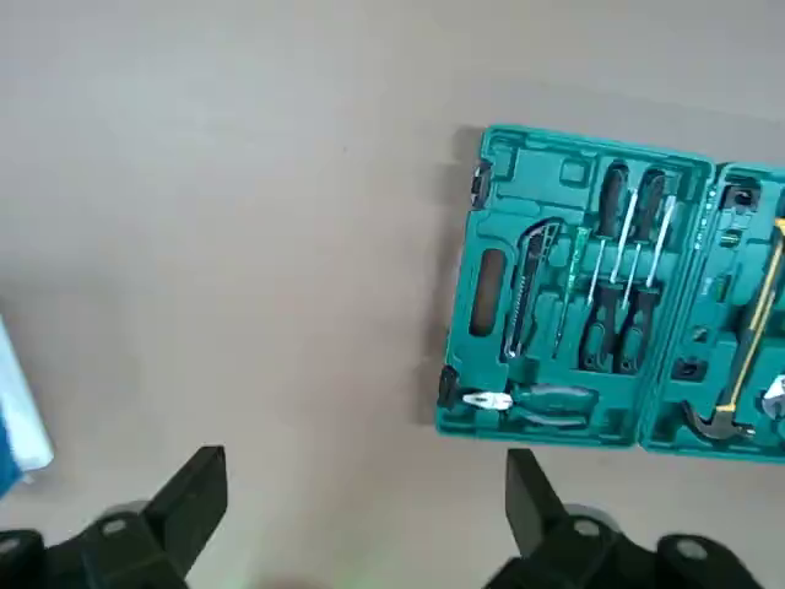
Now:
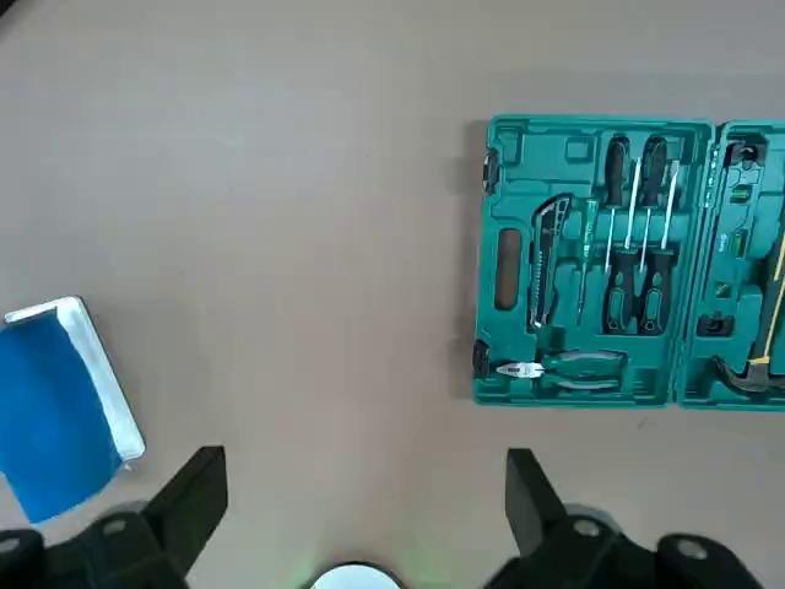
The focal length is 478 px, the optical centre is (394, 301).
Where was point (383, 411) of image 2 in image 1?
[335, 433]
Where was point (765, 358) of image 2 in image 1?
[731, 406]
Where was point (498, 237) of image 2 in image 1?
[481, 257]
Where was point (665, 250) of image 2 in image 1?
[650, 289]
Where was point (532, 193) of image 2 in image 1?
[522, 213]
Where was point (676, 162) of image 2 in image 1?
[672, 198]
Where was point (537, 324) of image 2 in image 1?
[511, 353]
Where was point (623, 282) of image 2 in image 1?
[605, 318]
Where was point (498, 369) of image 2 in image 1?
[465, 398]
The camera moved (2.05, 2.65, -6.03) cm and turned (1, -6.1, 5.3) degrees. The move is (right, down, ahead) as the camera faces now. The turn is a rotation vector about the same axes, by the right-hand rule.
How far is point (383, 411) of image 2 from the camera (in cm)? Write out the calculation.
In image 1: (335, 433)
Lens distortion: small
With the camera's turn undone = (335, 433) rotated by (-1, 6.1, -5.3) degrees = (399, 444)
Parallax in y = 444 − 411 = 33 px
Pixels from centre = 444 − 301 = 143 px
Depth = (focal length × move down − pixels from centre × move ahead) ÷ parallax = (478 × 2.65 − 143 × (-6.03)) ÷ 33 = (1266.7 − (-862.29)) ÷ 33 = 2128.99 ÷ 33 = 64.5 cm
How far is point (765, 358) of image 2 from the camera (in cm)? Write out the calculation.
In image 1: (731, 406)
Lens distortion: small
With the camera's turn undone = (731, 406) rotated by (-1, 6.1, -5.3) degrees = (825, 387)
Parallax in x = 825 − 765 = 60 px
Pixels from centre = 825 − 394 = 431 px
Depth = (focal length × move right − pixels from centre × move ahead) ÷ parallax = (478 × 2.05 − 431 × (-6.03)) ÷ 60 = (979.9 − (-2598.93)) ÷ 60 = 3578.83 ÷ 60 = 59.6 cm
